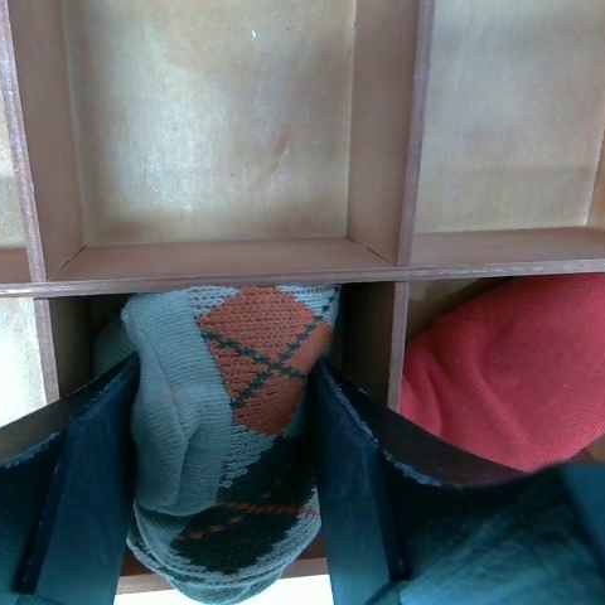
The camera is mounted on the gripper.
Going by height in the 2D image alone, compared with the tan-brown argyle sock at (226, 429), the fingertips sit higher.
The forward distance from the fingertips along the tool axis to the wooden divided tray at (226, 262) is 0.3 in.
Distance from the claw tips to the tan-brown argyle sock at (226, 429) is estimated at 1.4 in.
